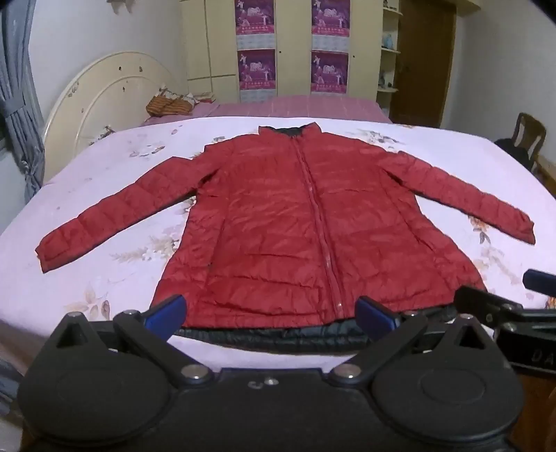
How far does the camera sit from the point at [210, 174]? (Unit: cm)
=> 52.9 centimetres
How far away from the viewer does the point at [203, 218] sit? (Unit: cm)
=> 43.2 centimetres
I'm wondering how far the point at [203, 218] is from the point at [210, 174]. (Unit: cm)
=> 14.0 centimetres
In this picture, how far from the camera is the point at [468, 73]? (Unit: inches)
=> 77.1 inches
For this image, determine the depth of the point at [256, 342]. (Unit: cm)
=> 27.3 centimetres
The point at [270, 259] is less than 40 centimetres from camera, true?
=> yes
